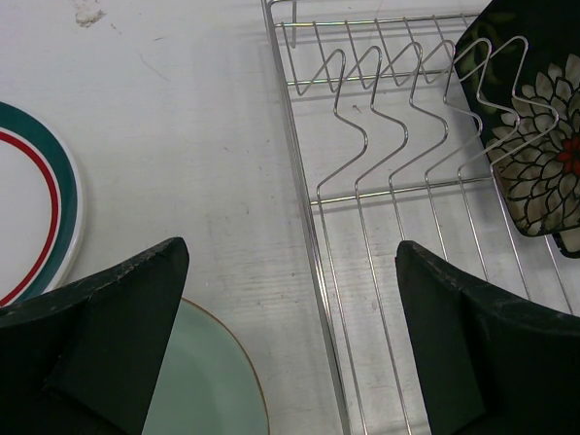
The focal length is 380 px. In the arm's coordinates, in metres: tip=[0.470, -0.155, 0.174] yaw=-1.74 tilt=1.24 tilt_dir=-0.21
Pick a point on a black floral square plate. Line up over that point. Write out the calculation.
Black floral square plate: pixel (568, 163)
Going straight down, the gripper lands at: (271, 296)
Gap right in the image ≈ 0.208 m
Gap up in the image ≈ 0.089 m
Image right, in the arm's axes = (cos(yaw), sin(yaw)) = (cos(-1.74), sin(-1.74)) = (-0.168, -0.986)
Image up, in the arm's axes = (-sin(yaw), cos(yaw)) = (0.986, -0.168)
Move = gap right × image right + gap up × image up = 0.208 × (-0.168, -0.986) + 0.089 × (0.986, -0.168) = (0.053, -0.220) m
Goal = tip + move = (0.470, -0.155) + (0.053, -0.220) = (0.523, -0.375) m
Distance to move = √(0.053² + (-0.220)²) = 0.226 m
Already lined up (within 0.02 m)? 0.226 ≥ 0.02, so no
